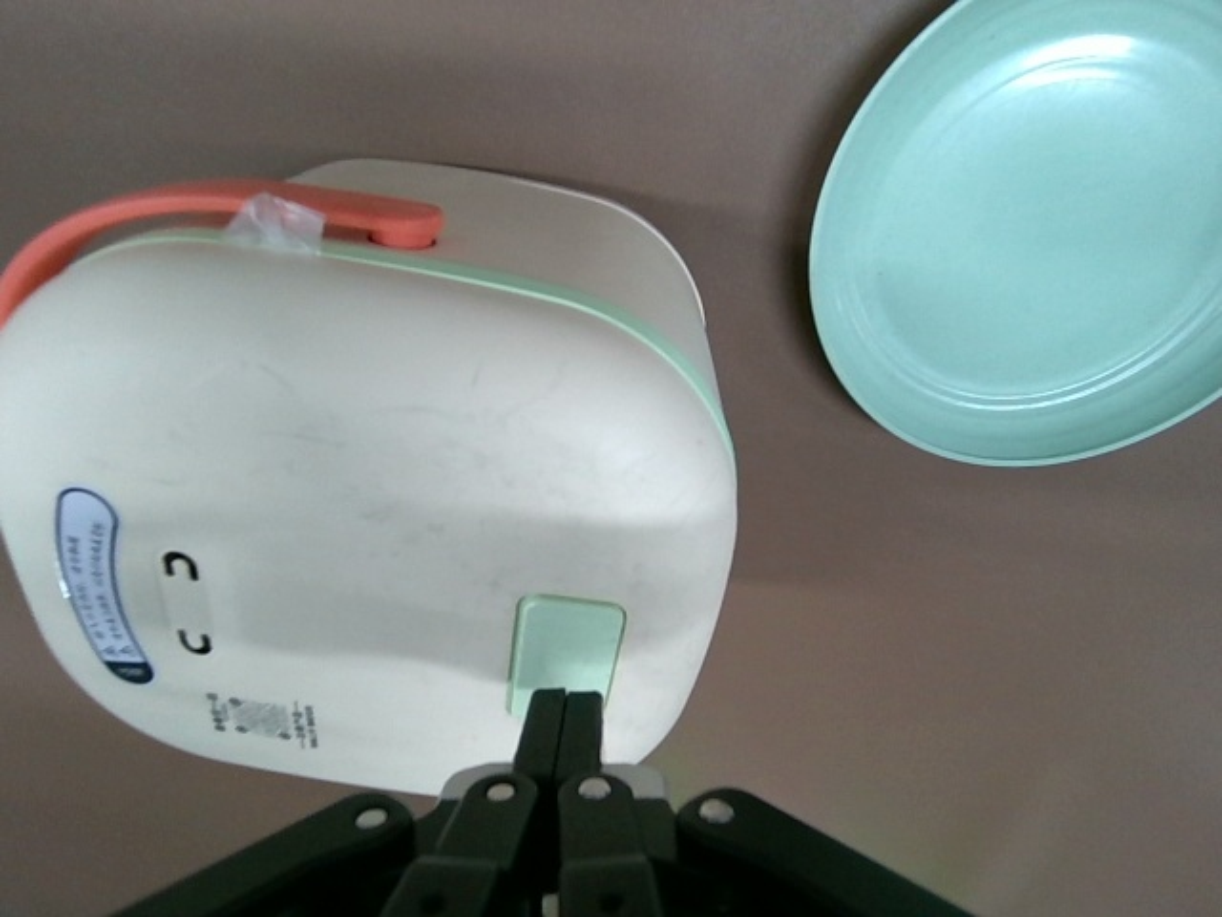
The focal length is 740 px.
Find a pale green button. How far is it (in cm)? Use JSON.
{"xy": [569, 640], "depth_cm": 17.9}
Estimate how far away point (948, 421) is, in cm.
32.8
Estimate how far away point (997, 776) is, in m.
0.47
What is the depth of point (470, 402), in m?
0.15
